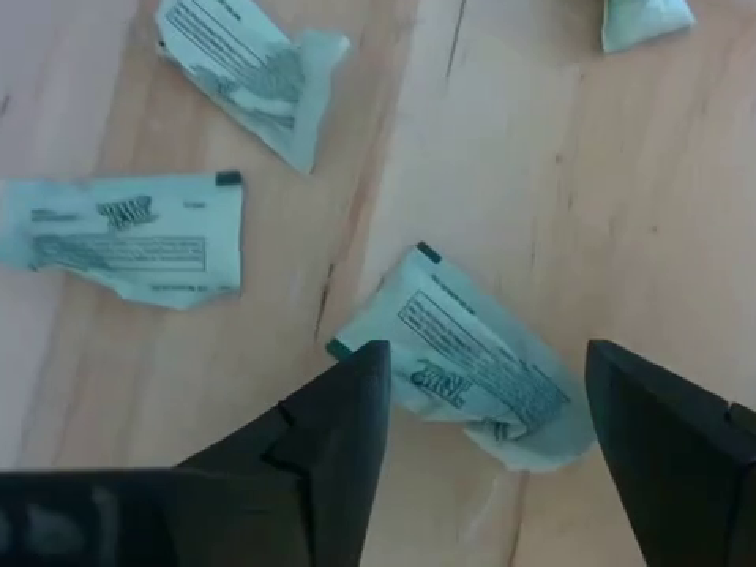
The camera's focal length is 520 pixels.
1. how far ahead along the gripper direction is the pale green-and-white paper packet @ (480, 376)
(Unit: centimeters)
0.6
